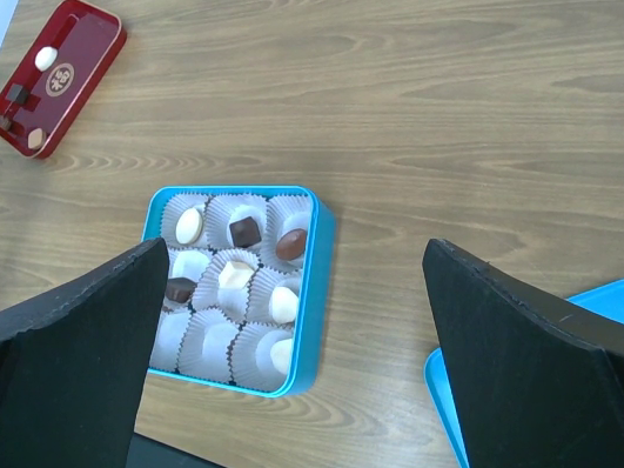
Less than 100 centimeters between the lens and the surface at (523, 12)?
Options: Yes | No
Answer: Yes
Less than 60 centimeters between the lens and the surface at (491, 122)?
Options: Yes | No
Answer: Yes
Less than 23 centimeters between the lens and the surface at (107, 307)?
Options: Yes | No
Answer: Yes
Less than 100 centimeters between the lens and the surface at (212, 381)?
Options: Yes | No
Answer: Yes
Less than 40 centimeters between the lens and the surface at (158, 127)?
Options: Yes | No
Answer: No
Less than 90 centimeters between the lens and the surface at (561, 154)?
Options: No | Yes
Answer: Yes
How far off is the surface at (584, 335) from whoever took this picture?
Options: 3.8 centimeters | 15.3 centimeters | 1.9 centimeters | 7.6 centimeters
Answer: 7.6 centimeters
